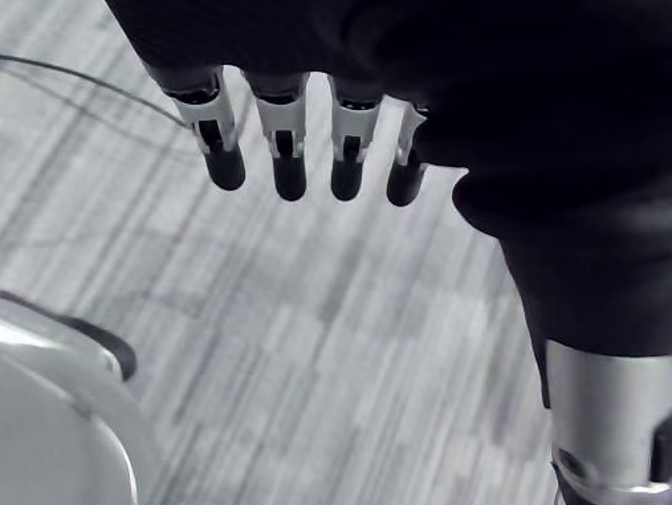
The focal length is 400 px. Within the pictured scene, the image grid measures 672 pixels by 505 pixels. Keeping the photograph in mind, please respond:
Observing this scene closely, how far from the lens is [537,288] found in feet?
0.289

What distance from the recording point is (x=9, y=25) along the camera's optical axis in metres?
0.587

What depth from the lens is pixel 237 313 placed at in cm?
64.2

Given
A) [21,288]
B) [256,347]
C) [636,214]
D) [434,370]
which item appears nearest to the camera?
[636,214]

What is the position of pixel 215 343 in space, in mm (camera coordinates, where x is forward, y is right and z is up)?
(620, -192, -145)

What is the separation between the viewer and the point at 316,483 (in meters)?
0.684

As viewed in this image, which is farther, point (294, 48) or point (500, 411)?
point (500, 411)

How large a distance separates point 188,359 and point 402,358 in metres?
0.404

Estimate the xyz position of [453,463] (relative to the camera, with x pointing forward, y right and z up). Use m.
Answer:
(0.834, 0.250, -0.449)

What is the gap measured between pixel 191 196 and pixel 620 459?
0.619 metres

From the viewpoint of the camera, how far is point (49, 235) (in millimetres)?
553

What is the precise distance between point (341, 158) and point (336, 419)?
63.4 cm

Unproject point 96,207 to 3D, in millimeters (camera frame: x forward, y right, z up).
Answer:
(582, -353, 66)

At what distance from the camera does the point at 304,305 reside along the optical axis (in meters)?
0.694

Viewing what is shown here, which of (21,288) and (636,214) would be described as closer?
(636,214)

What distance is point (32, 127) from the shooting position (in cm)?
57.4

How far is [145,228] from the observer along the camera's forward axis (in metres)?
0.601

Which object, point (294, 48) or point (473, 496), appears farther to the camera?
point (473, 496)

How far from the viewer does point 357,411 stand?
0.729 meters

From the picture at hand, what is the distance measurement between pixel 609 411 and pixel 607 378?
0.63 inches

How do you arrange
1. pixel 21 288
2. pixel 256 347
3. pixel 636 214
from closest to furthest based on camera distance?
pixel 636 214 → pixel 21 288 → pixel 256 347

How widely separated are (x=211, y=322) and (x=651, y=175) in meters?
0.626

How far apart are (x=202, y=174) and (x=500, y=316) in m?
0.695
